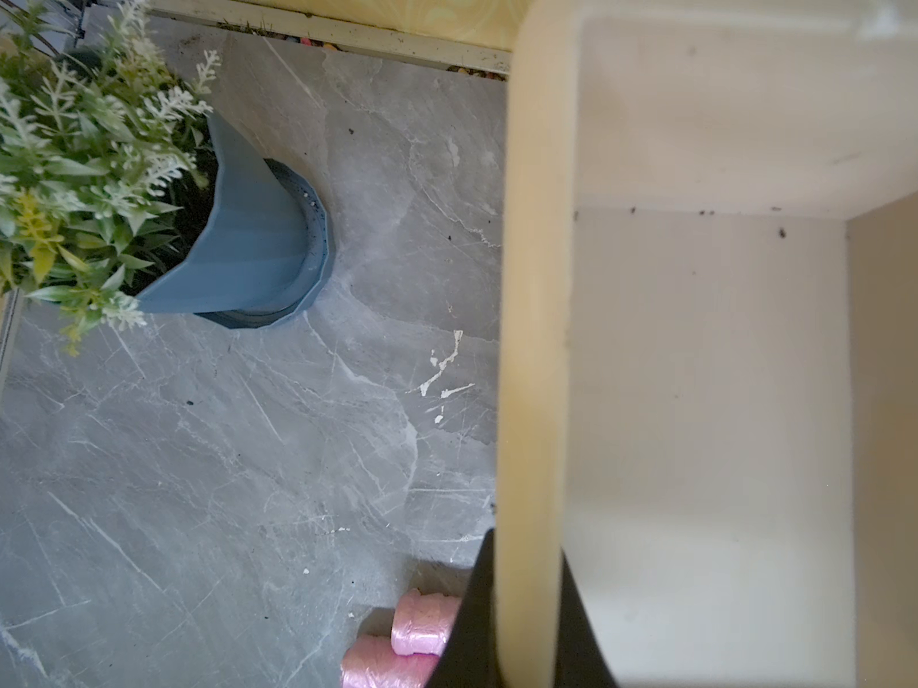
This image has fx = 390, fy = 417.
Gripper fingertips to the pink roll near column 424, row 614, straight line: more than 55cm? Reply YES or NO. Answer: NO.
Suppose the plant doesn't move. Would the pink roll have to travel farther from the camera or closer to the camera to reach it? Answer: Closer.
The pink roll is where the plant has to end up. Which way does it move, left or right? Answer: Right.
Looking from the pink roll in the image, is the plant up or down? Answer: Up.
